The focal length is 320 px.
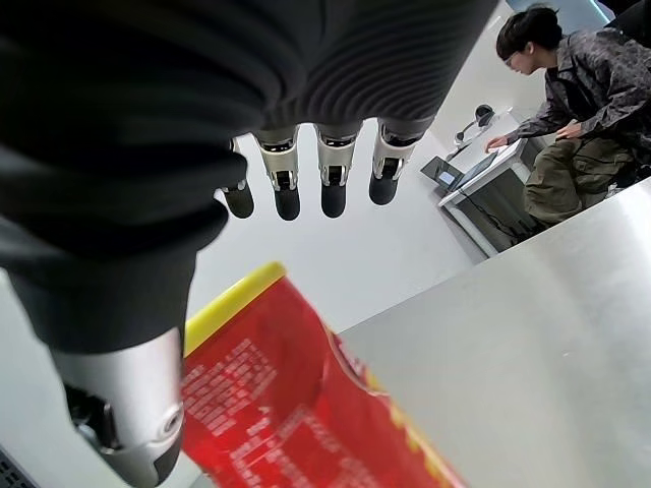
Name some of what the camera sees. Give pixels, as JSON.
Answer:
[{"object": "person", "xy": [579, 81]}, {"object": "red can", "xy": [295, 408]}]

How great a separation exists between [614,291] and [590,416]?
145mm

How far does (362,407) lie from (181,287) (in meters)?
0.067

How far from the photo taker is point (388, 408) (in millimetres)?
111

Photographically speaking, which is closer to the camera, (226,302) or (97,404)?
(97,404)

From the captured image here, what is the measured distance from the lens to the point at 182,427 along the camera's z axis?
0.269 feet

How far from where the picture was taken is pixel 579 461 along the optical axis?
21.0cm

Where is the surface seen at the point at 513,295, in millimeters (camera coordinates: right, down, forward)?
(270, 46, 425)

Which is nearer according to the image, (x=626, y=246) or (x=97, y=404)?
(x=97, y=404)

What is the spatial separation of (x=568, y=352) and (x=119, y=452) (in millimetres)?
354

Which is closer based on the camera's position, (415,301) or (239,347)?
(239,347)

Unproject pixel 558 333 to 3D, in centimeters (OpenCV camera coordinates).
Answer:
(24.5, 7.2, 31.4)

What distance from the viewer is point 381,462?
0.106 meters

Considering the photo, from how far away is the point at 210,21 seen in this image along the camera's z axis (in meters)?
0.043

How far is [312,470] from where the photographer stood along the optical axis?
0.097 metres

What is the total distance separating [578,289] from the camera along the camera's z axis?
1.133ft

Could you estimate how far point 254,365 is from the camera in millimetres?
88

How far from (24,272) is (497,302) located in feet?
1.626
